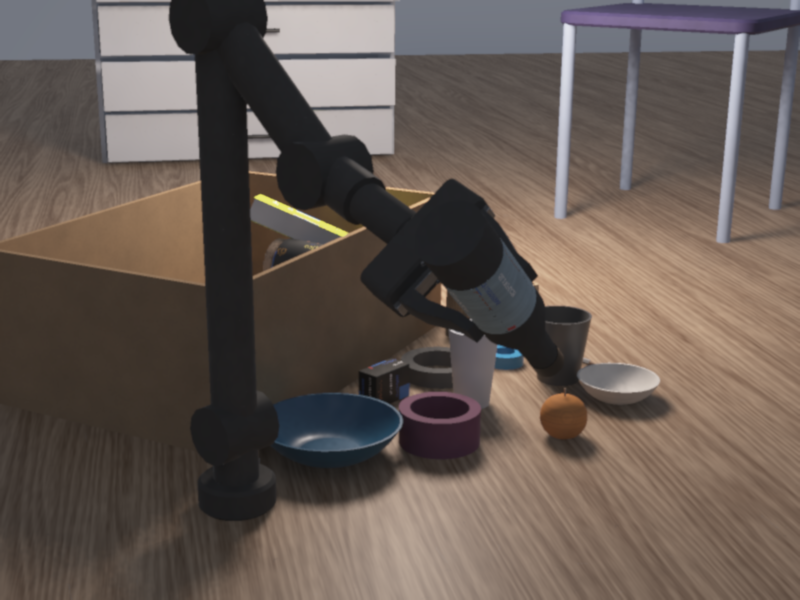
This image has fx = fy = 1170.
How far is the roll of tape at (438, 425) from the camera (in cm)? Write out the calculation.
Actual size ≈ 9.8 cm
Endpoints: (402, 425), (480, 425)
Apparent size = 480 − 402 = 78 px
Depth = focal length × actual size ÷ apparent size = 1170 × 9.8 ÷ 78 = 147.0 cm
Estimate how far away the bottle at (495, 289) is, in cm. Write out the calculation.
Actual size ≈ 5.7 cm
Endpoints: (467, 313), (521, 269)
Apparent size = √((521 − 467)² + (313 − 269)²) = 70 px
Depth = focal length × actual size ÷ apparent size = 1170 × 5.7 ÷ 70 = 95.3 cm
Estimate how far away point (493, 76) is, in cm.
526.0
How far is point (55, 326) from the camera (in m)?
1.522
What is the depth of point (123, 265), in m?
1.809
